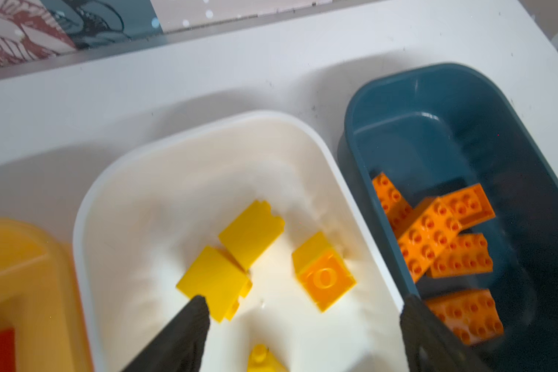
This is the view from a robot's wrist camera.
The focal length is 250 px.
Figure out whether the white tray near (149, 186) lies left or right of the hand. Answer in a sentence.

Compared with the jaws, the white tray near (149, 186) is off to the left.

